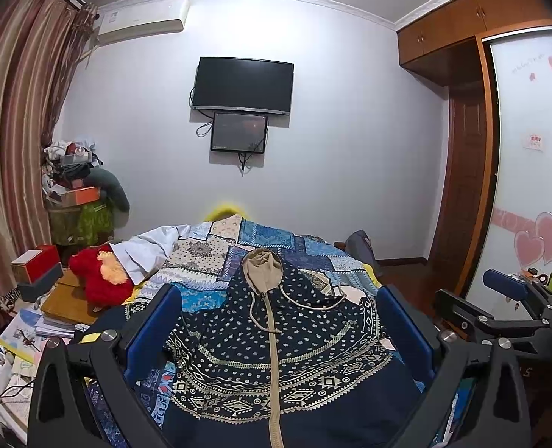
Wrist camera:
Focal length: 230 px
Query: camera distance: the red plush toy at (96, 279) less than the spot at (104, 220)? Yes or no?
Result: Yes.
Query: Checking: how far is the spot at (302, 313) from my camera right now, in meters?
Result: 0.573 meters.
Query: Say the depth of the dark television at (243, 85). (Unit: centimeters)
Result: 149.1 centimeters.
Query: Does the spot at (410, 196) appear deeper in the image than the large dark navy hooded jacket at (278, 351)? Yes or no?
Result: Yes.
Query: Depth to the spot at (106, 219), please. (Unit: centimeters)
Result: 149.1 centimeters.
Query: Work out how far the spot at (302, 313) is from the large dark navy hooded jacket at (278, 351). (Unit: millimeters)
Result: 155 millimeters.
